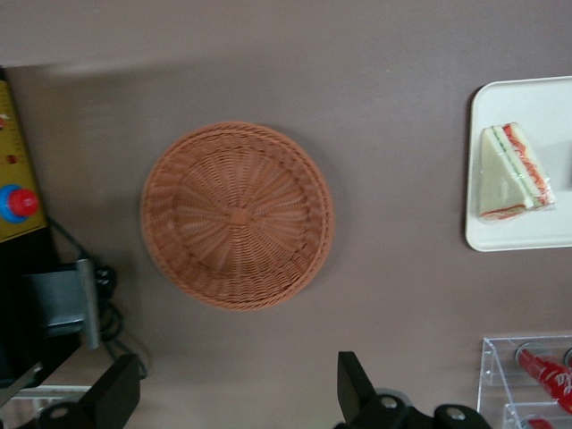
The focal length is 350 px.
Prompt: Tell me the distance from the viewpoint to the reddish-brown wicker basket at 236,215. A rough figure will do.
Response: Around 22 inches.

Prompt: From this vantage point, how far off is the red button at 19,202? A rough figure will do.
Response: About 20 inches.

Prompt: What's the z-distance of the sandwich at 514,172 from the camera? A rough figure will do.
Response: About 19 inches.

Prompt: Work out how far the reddish-brown wicker basket at 236,215 is from the red button at 19,202. A rough figure will do.
Response: Approximately 13 inches.

Prompt: What's the distance to the cream tray at 526,233 from the camera position? A rough figure will do.
Response: Its depth is about 22 inches.

Prompt: What is the distance between the camera and the point at 285,98? A rough figure will do.
Response: Roughly 21 inches.

